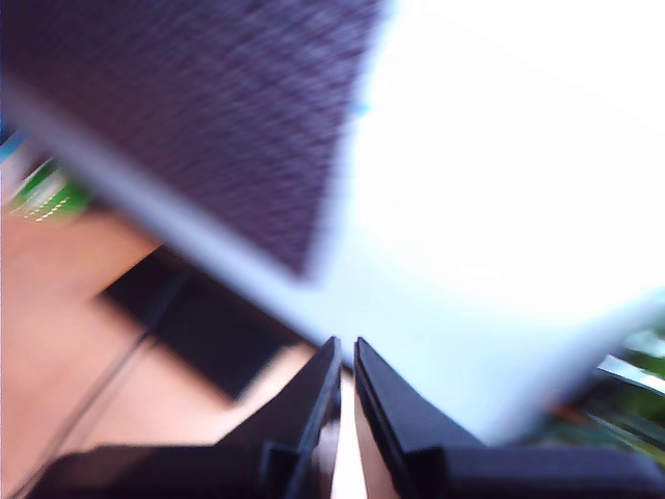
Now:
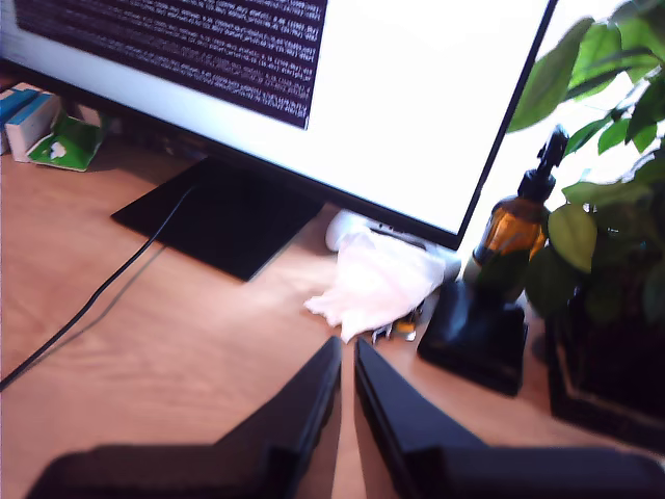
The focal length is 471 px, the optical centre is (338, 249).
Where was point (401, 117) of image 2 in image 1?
[446, 316]
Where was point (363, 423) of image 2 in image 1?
on the gripper
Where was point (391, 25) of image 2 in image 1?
[445, 218]
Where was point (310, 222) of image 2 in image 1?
hidden
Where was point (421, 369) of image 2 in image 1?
out of view
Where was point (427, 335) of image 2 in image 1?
out of view
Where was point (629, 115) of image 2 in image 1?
out of view
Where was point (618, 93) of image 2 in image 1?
out of view
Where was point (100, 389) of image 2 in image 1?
out of view
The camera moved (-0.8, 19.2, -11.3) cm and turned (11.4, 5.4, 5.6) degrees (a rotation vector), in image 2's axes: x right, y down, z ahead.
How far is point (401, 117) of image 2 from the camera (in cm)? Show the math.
Same point in image 1: (446, 316)
Lens distortion: small
Corrected for the turn = (446, 316) rotated by (-11.4, -5.4, -5.6) degrees = (415, 404)
Shift in y = 404 - 117 = 287 px
Pixels from centre = 404 - 249 = 155 px
Depth = (focal length · move down - pixels from centre · move ahead) / shift = (471 · 19.2 - 155 · (-11.3)) / 287 = (9043.2 - (-1751.5)) / 287 = 10794.7 / 287 = 37.6 cm
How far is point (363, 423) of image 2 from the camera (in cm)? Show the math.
Same point in image 1: it moves with the camera, so can't triangulate
Depth ≈ 10.7 cm
